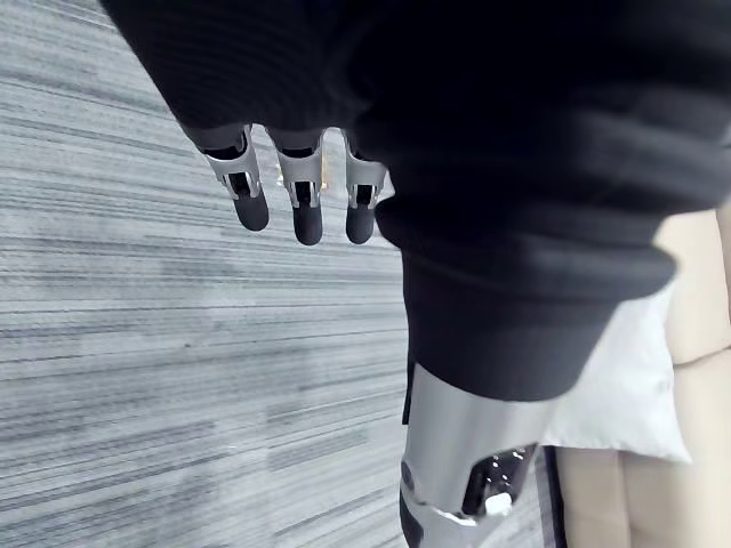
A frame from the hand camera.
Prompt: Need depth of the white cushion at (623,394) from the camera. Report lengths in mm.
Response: 780

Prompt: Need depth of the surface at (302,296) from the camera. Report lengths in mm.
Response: 598

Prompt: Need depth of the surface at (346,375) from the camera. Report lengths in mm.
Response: 628

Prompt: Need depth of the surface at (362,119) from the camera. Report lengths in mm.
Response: 70

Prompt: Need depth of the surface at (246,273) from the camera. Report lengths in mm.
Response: 546

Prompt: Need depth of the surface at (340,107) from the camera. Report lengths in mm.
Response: 73

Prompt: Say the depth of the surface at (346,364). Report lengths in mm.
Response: 631

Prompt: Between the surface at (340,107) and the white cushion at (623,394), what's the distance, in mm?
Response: 951

